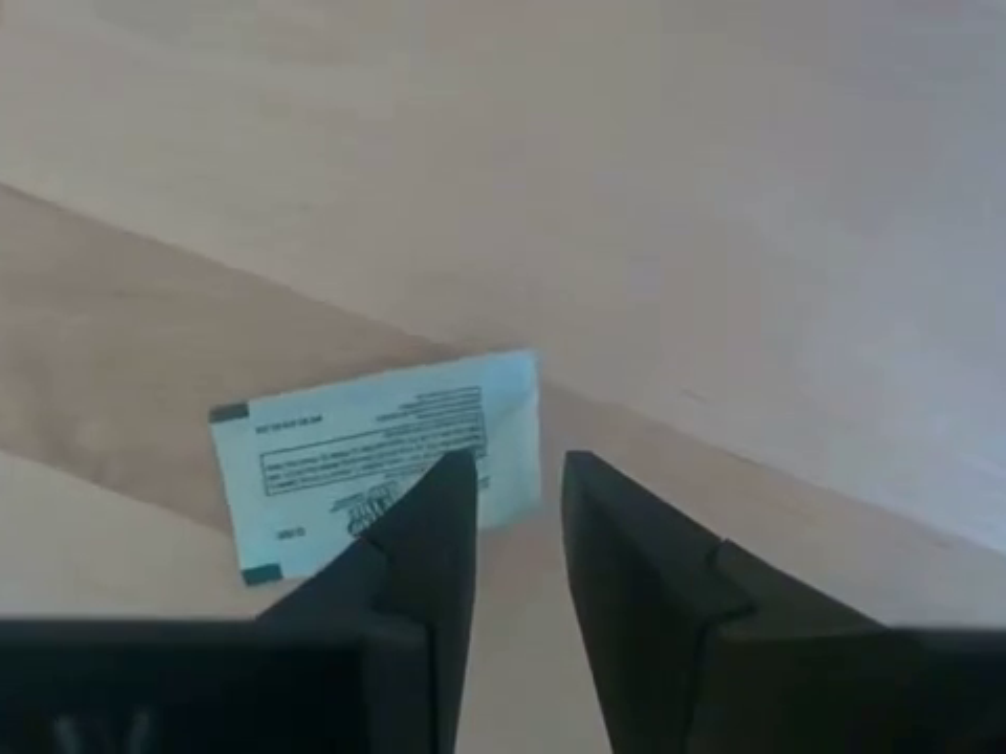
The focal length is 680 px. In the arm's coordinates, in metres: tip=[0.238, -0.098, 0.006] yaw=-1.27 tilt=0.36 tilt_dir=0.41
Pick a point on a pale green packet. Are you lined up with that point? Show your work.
Pale green packet: at (325, 449)
Spot straight below the gripper: (522, 481)
Gap right in the picture: about -0.035 m
Gap up in the picture: about 0.006 m
Picture right, in the arm's axes = (cos(yaw), sin(yaw)) = (cos(-1.27), sin(-1.27)) = (0.296, -0.955)
Picture up, in the arm's axes = (-sin(yaw), cos(yaw)) = (0.955, 0.296)
Move = gap right * picture right + gap up * picture up = -0.035 * (0.296, -0.955) + 0.006 * (0.955, 0.296) = (-0.005, 0.035) m
Goal = tip + move = (0.238, -0.098) + (-0.005, 0.035) = (0.233, -0.063) m
Length of the move = sqrt((-0.005)^2 + 0.035^2) = 0.035 m
Lined up (within 0.02 m)? 0.035 >= 0.02, so no
